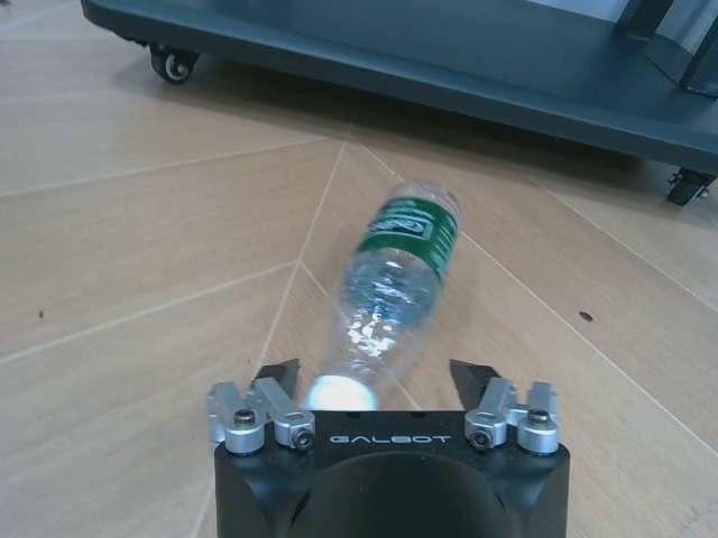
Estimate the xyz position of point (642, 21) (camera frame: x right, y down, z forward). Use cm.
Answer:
(39.3, -34.3, 59.2)

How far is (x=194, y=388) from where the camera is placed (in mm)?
228

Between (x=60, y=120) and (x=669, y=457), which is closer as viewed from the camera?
(x=669, y=457)

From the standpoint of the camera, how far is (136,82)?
45.3 cm

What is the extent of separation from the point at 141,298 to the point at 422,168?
29.1cm

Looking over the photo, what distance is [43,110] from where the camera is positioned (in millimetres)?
385

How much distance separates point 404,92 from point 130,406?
315 millimetres

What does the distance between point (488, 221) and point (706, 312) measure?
0.19m

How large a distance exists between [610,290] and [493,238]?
103 mm

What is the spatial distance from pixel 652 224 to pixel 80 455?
1.682 ft

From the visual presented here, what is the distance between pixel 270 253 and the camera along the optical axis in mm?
311

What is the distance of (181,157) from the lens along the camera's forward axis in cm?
37.1

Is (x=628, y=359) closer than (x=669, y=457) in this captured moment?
No

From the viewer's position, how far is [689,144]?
38.8cm

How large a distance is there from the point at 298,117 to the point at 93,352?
1.057 ft

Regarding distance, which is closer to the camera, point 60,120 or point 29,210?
point 29,210

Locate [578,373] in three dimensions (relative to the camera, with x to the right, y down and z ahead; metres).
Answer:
(0.146, 0.066, 0.285)

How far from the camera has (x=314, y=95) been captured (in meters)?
0.51

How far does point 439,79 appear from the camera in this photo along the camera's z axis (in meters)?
0.37

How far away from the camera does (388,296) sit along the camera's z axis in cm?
24.0

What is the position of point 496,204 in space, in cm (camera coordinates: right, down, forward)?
(13.5, -6.5, 41.5)

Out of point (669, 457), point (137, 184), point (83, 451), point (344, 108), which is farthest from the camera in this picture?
point (344, 108)

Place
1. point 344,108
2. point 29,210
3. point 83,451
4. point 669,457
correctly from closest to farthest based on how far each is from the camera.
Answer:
1. point 83,451
2. point 669,457
3. point 29,210
4. point 344,108
